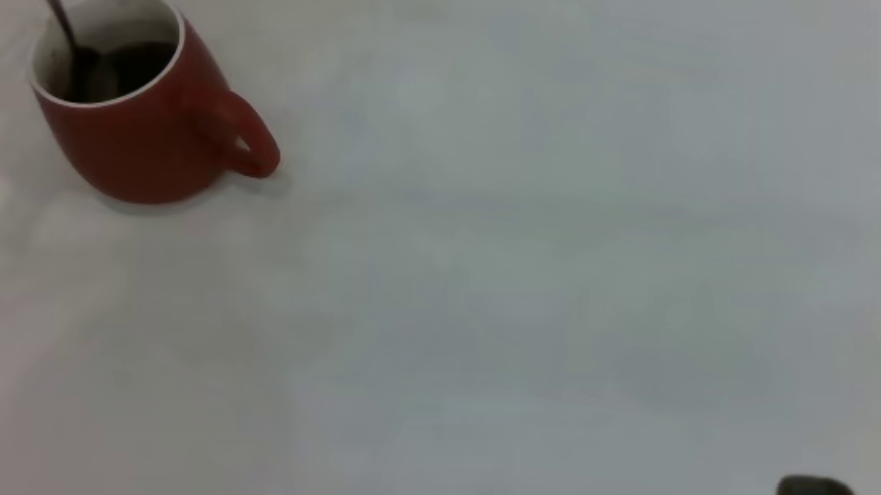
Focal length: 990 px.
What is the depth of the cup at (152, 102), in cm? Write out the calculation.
Physical size: about 9.9 cm
Opposite edges: (72, 164), (212, 58)
Apparent size = sqrt((212 - 72)^2 + (164 - 58)^2) = 176 px
Distance = focal length * physical size / apparent size = 990 * 9.9 / 176 = 55.7 cm
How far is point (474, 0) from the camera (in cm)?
65.1
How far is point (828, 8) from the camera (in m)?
0.643
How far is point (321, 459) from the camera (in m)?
0.497
